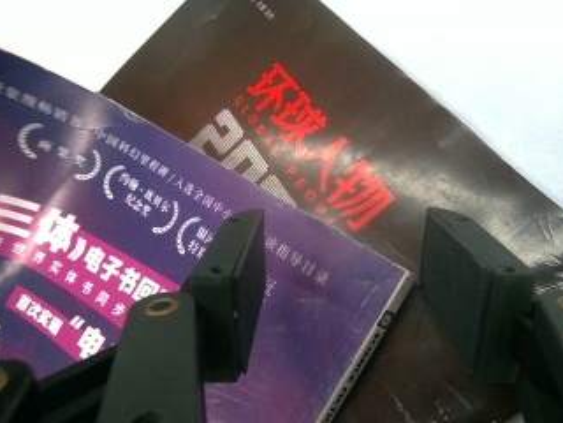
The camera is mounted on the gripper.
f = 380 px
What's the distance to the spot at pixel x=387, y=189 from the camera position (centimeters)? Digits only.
11.8
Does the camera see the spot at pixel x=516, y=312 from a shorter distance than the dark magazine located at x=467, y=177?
yes
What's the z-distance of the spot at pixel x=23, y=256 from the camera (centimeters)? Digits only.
16.2
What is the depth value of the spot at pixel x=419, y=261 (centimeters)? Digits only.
9.9
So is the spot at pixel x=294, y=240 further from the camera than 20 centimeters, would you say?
no
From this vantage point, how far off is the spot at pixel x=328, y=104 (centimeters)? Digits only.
13.7
